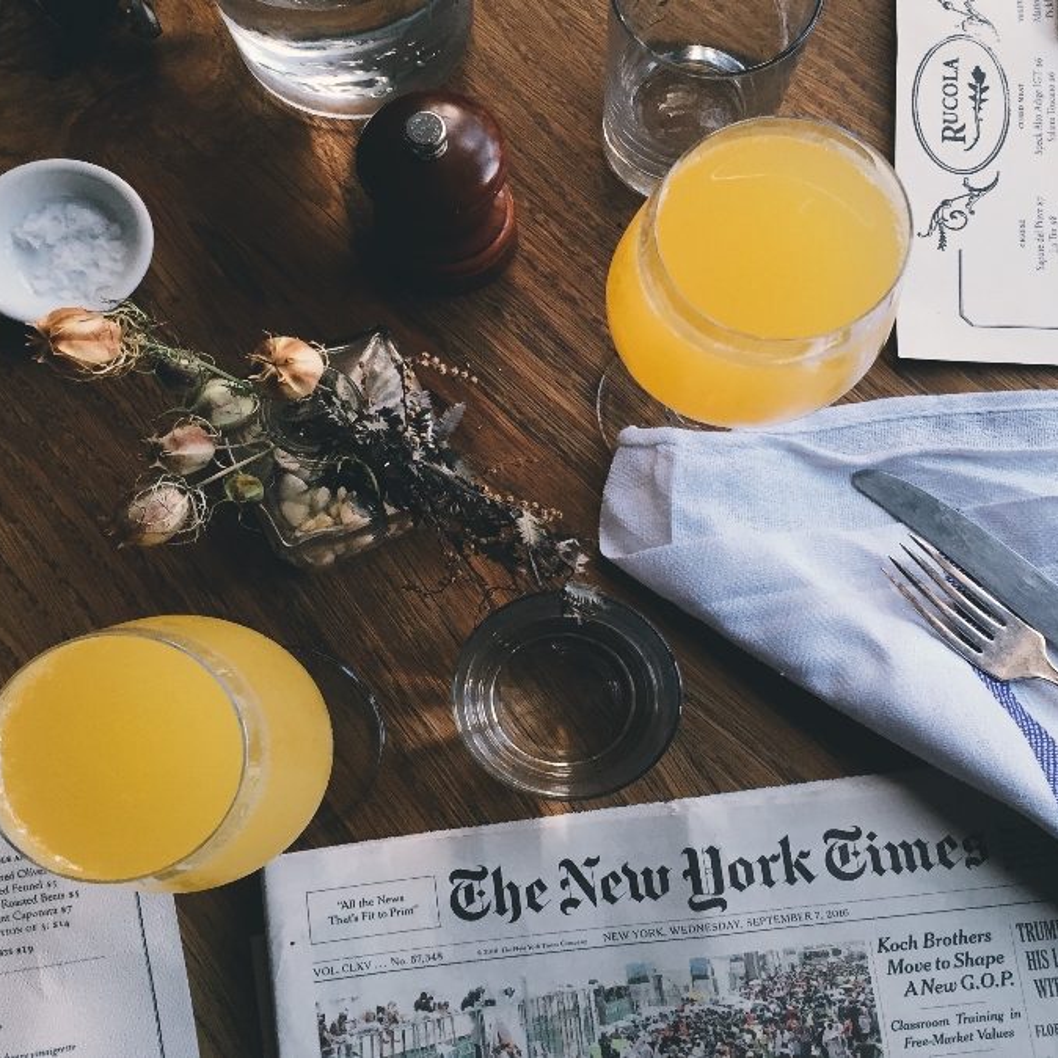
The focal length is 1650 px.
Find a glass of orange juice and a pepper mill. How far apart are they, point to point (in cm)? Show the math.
Glass of orange juice: pixel (157, 754), depth ~ 49.6 cm
Pepper mill: pixel (438, 190), depth ~ 50.7 cm
Difference across the image ~ 19.1 cm
Depth difference = 50.7 - 49.6 = 1.1 cm
Straight-line distance = sqrt(difference across the image**2 + depth difference**2) = sqrt(19.1**2 + 1.1**2) = 19.1 cm
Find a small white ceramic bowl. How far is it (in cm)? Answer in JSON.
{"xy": [18, 204], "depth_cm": 56.8}
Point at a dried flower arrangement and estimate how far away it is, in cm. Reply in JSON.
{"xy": [303, 446], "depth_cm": 50.2}
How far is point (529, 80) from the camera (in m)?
0.58
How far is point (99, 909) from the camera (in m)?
0.55
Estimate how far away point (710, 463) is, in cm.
55.0
